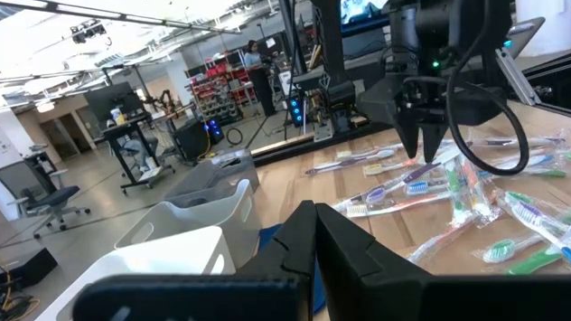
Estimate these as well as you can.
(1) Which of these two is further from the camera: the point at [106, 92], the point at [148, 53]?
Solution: The point at [148, 53].
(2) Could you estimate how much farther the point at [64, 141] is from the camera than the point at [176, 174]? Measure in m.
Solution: Roughly 1.09 m.
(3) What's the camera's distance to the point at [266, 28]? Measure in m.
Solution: Roughly 4.73 m.
